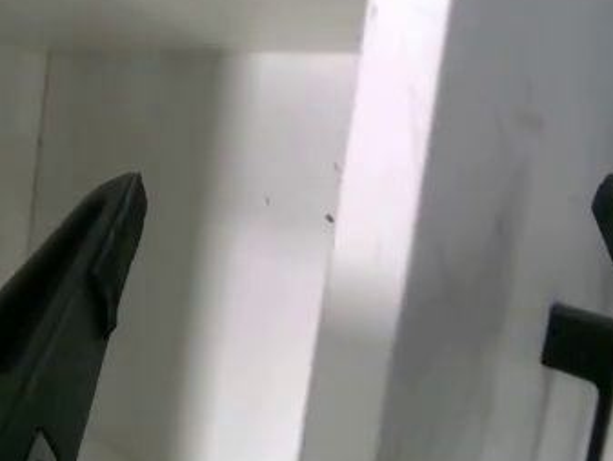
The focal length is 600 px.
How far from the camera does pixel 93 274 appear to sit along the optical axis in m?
0.100

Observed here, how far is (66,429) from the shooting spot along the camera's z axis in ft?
0.291

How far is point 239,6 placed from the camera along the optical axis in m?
0.263

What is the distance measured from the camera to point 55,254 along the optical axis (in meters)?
0.100

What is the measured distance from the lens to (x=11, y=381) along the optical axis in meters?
0.077

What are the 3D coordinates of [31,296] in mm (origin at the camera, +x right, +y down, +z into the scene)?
(-42, 10, 92)

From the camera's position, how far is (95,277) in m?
0.100

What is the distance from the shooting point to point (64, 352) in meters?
0.088

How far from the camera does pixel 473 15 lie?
0.123 metres

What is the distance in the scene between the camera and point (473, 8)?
4.85 inches
